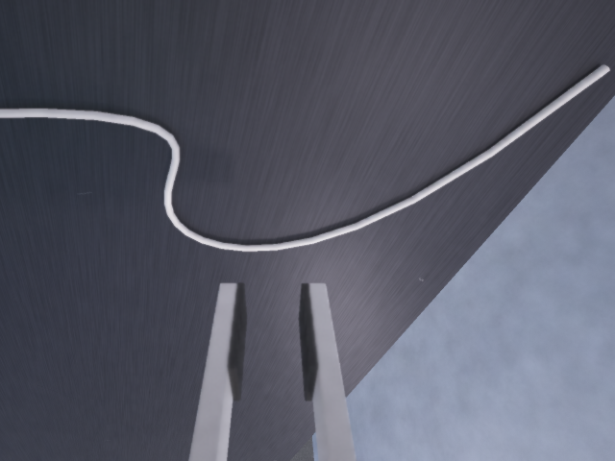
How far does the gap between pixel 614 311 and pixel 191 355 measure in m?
0.548

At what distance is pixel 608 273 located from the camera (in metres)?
0.488

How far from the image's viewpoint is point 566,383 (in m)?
0.503

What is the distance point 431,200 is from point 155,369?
0.963ft

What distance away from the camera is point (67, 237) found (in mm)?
196

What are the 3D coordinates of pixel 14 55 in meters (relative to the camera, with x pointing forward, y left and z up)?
(0.133, 0.137, 0.082)

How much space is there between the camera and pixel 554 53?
0.161 m

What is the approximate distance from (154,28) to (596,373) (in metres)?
0.634

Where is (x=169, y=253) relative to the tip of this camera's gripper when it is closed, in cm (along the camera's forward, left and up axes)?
(9.9, 8.5, 1.0)

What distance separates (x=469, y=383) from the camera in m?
0.652

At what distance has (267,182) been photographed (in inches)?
7.35

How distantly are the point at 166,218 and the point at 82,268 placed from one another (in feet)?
0.276

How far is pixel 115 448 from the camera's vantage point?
0.415 metres

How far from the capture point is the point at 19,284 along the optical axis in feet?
0.713

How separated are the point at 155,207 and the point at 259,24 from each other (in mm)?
119

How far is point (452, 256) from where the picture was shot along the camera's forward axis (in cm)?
23.7

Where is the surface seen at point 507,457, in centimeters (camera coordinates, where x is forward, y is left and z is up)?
(55.4, -32.0, -37.0)

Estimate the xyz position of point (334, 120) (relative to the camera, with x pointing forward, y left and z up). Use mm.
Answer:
(169, -13, 58)

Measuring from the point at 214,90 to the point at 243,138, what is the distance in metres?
0.028
